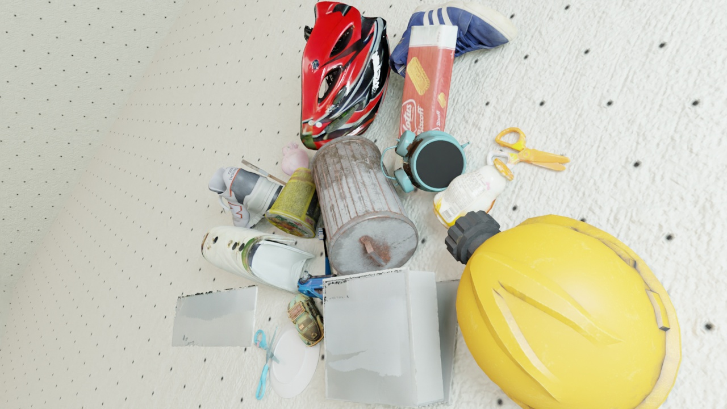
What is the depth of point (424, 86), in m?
0.761
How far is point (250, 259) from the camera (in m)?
0.913
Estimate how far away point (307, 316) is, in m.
0.838
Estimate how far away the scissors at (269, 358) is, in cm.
92.0
